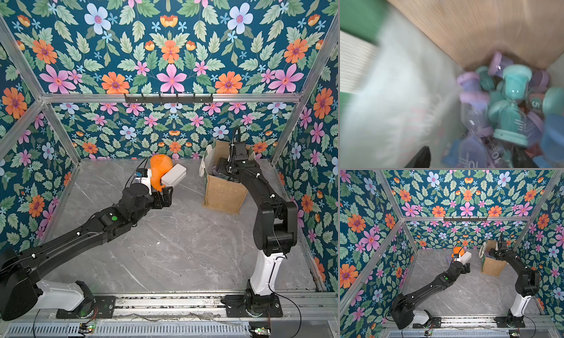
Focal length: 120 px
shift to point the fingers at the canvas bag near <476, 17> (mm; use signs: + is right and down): (5, -91)
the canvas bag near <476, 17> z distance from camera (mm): 116
